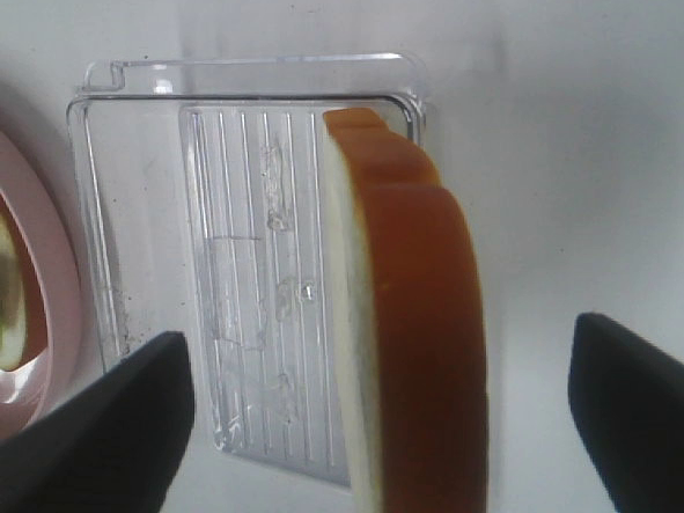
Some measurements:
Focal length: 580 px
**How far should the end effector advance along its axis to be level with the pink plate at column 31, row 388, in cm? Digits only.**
17.5

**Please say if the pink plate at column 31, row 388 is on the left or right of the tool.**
left

